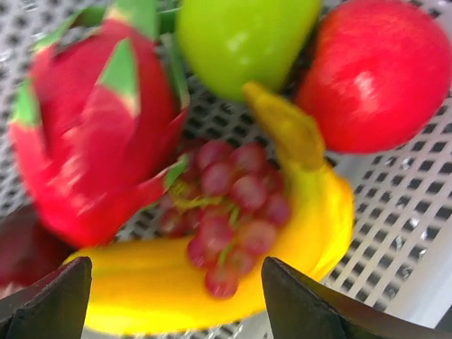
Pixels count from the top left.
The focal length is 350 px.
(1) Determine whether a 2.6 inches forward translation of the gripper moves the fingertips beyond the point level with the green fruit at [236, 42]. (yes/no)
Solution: No.
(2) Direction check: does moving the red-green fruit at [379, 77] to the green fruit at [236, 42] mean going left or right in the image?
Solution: Left.
